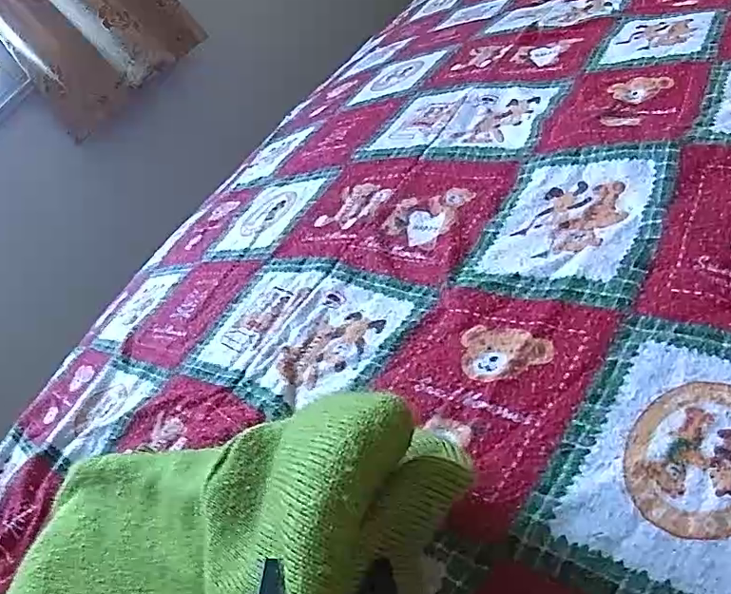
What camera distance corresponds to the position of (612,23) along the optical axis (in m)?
0.377

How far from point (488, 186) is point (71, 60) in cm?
116.6

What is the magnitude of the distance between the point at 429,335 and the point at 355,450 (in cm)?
13.2

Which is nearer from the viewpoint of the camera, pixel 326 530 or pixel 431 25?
pixel 326 530

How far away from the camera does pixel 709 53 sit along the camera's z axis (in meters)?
0.278

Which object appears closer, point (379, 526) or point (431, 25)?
point (379, 526)

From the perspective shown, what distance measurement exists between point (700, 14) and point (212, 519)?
0.414 m

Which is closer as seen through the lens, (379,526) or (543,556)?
(379,526)

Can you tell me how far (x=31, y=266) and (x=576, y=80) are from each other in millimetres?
1205

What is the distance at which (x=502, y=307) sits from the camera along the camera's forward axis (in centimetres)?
23.2

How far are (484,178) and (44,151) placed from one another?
1193 mm

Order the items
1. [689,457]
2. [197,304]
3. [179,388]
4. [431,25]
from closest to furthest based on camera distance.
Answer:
[689,457], [179,388], [197,304], [431,25]

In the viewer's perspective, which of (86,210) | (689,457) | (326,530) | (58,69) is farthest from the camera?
(86,210)

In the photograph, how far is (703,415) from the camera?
14.9 centimetres

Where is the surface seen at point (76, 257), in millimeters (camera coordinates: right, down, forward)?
(-653, -116, 1229)

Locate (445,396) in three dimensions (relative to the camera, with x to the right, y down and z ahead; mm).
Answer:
(29, 36, 211)

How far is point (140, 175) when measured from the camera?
1.296 m

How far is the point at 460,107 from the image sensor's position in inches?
15.58

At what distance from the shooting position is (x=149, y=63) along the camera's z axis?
1.131 metres

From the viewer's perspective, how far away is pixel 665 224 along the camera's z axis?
211mm

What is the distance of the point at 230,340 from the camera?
1.081ft

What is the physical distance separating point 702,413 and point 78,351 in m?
0.499

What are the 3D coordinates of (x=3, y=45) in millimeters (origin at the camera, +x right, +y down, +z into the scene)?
(-825, -659, 1116)
